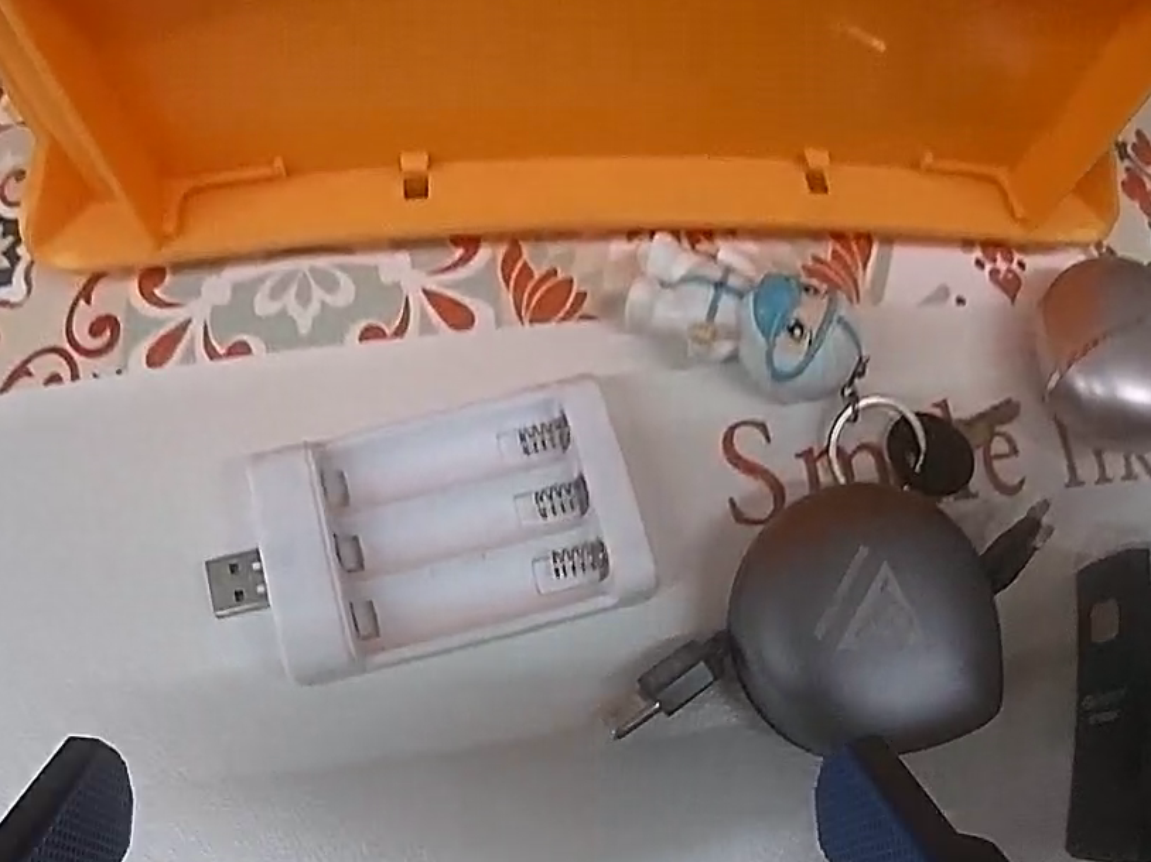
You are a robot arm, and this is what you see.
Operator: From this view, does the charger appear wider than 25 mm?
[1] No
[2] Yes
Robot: [2]
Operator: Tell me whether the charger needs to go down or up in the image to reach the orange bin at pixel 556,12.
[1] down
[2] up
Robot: [2]
